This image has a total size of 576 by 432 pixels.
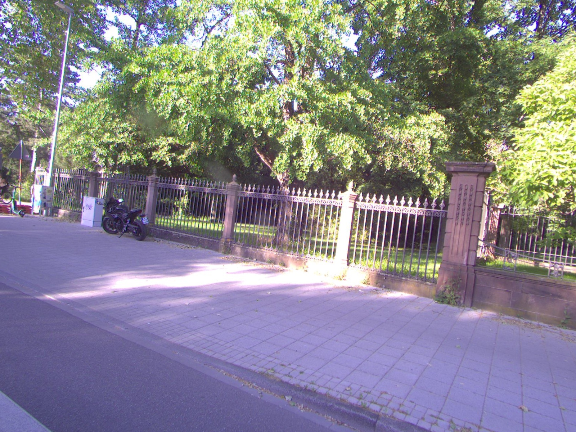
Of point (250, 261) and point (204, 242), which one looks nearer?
point (250, 261)

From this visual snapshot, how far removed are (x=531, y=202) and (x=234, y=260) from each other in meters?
6.68

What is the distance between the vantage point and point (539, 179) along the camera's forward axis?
5.15 meters

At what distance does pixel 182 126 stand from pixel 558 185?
880cm

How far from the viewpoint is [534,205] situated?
5461 millimetres

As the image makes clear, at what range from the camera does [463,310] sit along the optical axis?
6413 mm

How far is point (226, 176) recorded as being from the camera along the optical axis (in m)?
30.1

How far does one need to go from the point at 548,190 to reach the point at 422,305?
9.13 ft

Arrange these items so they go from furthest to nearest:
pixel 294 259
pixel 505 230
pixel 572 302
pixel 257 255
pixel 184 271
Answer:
pixel 505 230 > pixel 257 255 > pixel 294 259 > pixel 184 271 > pixel 572 302

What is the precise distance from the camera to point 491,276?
6.57m

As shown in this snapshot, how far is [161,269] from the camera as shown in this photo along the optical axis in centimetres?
770

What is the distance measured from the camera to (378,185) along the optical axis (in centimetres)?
2276

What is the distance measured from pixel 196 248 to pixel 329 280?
14.7ft

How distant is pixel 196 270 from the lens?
787cm

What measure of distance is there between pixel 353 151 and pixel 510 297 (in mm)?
4524

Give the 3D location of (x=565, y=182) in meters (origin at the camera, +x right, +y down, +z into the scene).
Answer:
(3.97, -0.46, 4.92)

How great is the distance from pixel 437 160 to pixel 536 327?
7980mm

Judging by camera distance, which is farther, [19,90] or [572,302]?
[19,90]

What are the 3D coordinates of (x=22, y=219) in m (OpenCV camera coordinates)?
(-10.23, 0.13, 14.23)

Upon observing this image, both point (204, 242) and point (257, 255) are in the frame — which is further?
point (204, 242)

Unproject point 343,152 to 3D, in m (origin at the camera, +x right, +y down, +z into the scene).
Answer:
(1.37, -1.49, 8.65)

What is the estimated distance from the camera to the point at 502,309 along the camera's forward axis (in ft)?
21.1

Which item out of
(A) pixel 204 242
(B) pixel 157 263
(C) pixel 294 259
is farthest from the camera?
(A) pixel 204 242
